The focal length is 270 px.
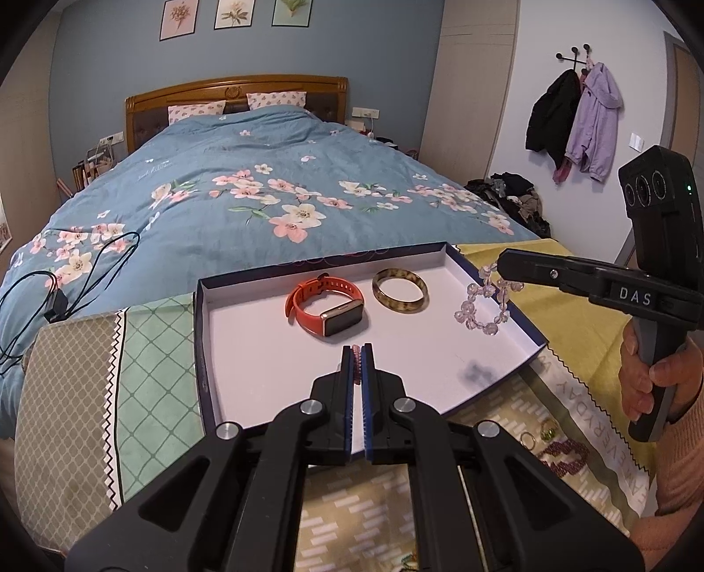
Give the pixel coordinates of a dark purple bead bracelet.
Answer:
[565,453]

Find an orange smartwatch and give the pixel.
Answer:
[325, 304]

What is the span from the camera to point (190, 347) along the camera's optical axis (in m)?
0.204

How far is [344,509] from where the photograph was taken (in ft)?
0.415

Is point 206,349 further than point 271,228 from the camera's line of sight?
No

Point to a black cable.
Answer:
(56, 304)

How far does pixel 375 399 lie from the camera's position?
8.3cm

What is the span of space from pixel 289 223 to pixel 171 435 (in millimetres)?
426

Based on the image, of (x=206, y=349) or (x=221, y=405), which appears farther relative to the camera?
(x=206, y=349)

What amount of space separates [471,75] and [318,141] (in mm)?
1542

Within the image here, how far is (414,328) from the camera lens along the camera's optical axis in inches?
10.11

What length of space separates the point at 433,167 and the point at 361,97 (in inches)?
37.50

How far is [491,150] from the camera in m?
1.700

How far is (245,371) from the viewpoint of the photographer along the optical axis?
0.197 metres

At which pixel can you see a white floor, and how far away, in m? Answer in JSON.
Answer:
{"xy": [263, 352], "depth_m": 0.214}

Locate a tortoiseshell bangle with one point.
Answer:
(400,291)

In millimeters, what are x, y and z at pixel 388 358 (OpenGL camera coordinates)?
(29, -65, -227)

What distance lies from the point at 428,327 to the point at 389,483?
15.6 cm

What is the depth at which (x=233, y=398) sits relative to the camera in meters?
0.177

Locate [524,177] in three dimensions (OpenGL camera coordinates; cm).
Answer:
(117.0, 72.7, -149.9)

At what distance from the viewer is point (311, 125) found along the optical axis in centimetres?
152.9

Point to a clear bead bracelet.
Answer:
[484,304]

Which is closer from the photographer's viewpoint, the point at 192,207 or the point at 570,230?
the point at 192,207
